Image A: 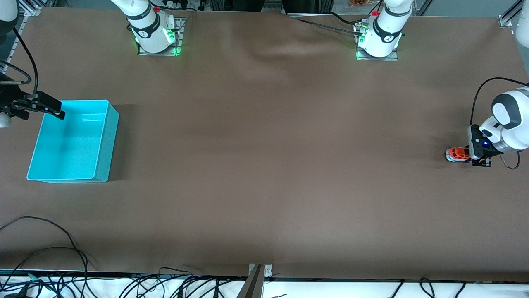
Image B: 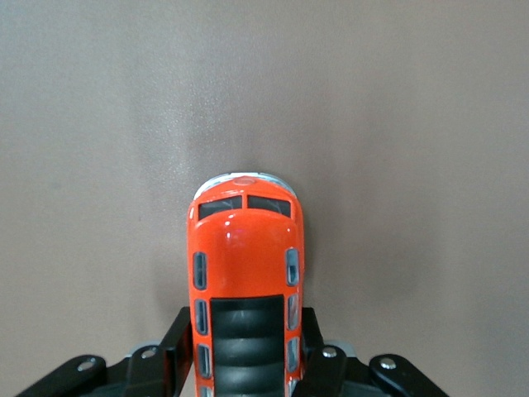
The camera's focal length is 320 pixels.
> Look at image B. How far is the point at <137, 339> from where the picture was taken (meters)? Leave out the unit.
0.170
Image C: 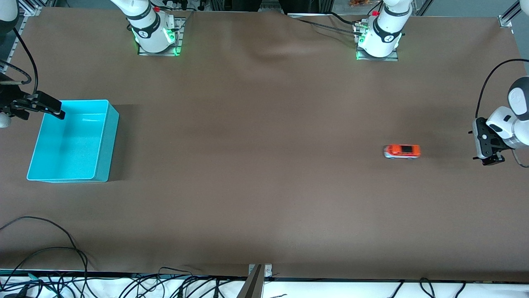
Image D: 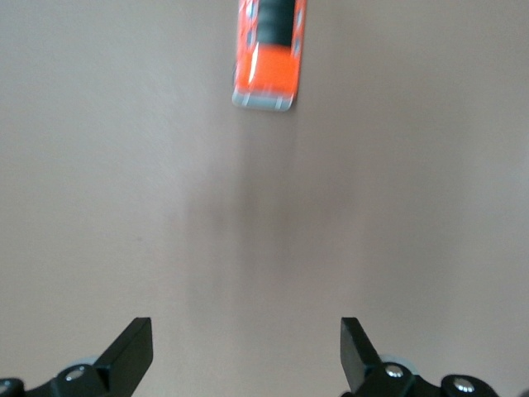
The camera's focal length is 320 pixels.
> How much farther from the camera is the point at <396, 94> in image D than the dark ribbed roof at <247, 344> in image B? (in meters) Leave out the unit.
0.172
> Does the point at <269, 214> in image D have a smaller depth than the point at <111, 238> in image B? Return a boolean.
False
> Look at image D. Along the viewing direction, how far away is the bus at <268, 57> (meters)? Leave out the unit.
0.240
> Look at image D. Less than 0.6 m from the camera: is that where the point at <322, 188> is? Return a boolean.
True
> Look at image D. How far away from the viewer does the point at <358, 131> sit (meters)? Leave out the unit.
0.293
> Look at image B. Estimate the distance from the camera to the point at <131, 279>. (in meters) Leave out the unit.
0.167
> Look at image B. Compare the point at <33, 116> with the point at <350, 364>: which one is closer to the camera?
point at <350, 364>
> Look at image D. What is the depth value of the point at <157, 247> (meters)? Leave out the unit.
0.283
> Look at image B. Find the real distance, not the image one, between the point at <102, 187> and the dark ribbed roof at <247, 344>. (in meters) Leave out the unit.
0.105
